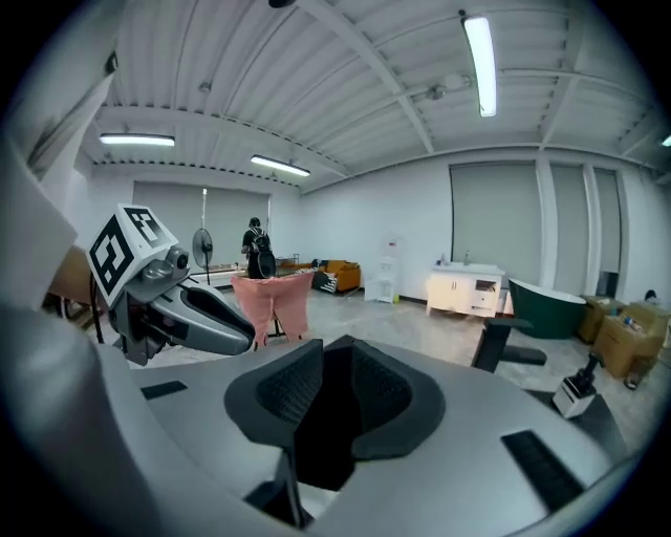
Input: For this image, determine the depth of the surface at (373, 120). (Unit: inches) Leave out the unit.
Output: 71.4
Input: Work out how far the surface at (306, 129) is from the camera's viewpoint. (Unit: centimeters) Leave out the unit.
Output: 205.8
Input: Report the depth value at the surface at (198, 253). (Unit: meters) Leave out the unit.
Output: 2.705
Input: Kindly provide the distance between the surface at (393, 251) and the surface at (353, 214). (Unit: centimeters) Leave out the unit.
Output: 137.6
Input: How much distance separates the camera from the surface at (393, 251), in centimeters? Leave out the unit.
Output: 279.9
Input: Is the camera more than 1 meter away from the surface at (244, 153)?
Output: yes
